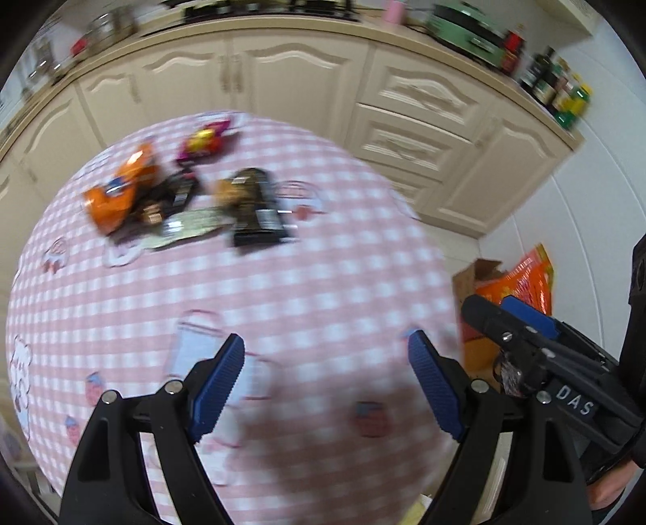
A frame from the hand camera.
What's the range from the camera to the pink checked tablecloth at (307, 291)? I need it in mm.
186 millimeters

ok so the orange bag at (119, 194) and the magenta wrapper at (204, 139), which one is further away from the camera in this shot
the magenta wrapper

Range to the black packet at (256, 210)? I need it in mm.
201 millimeters

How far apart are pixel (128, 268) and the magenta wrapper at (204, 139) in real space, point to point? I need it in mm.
142 millimeters

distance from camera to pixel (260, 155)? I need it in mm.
238 millimeters

